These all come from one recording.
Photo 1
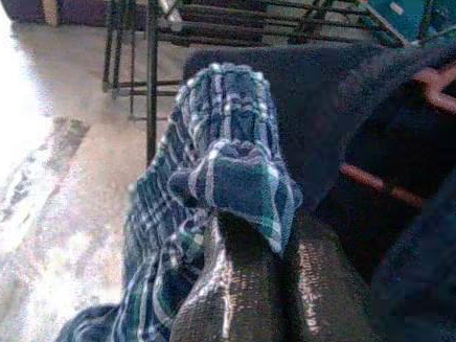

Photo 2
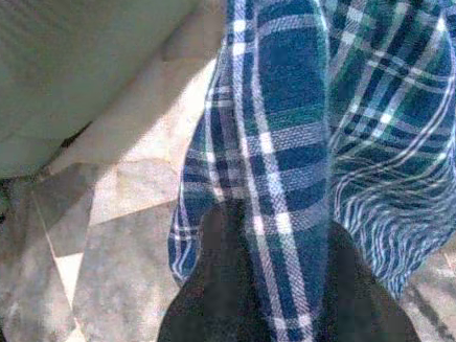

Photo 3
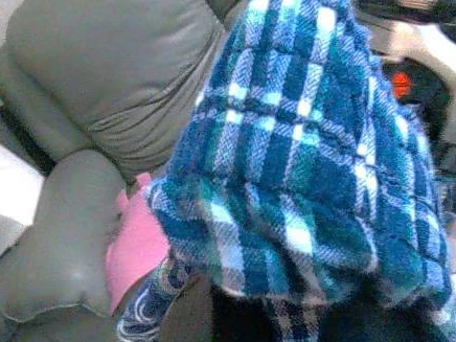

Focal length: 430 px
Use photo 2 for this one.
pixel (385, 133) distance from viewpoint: 12.7 cm
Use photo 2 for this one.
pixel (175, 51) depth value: 95.1 cm
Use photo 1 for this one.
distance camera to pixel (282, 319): 6.1 cm
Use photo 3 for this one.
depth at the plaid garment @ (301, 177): 6.1 cm
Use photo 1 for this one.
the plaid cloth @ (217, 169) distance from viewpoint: 7.8 cm
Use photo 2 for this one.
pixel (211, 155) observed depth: 11.0 cm
